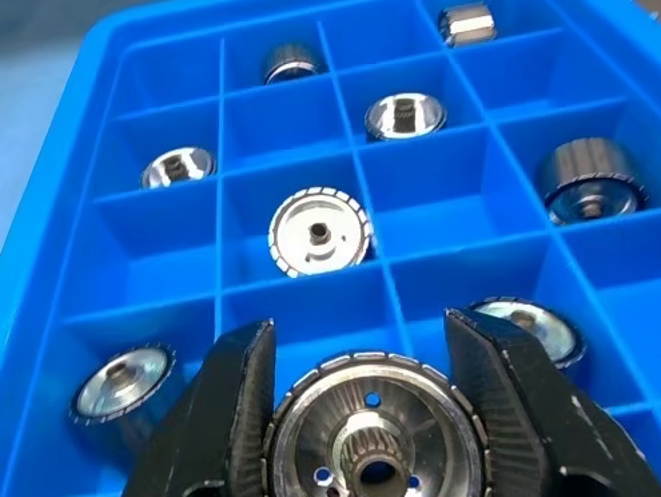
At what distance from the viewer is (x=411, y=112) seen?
0.228 meters

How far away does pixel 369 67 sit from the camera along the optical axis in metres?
0.231

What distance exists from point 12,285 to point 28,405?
0.117 ft

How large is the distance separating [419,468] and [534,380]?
0.024 metres

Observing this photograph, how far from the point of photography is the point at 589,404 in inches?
2.74

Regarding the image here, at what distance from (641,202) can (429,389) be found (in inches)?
5.45

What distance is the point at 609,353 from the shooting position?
5.50 inches

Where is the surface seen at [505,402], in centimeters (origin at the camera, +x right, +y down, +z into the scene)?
(2.5, 2.2, 7.5)

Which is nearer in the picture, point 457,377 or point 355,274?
point 457,377

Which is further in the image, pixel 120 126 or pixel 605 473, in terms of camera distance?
pixel 120 126

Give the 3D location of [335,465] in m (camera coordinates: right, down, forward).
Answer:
(0.001, 0.035, 0.084)

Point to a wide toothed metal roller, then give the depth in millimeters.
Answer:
(375, 472), 81 millimeters

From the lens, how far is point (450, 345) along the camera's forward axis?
0.355 feet

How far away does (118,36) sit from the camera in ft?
0.808

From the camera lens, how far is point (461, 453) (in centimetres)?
8.1

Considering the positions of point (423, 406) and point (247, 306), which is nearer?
point (423, 406)

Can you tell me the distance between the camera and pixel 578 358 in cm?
14.6
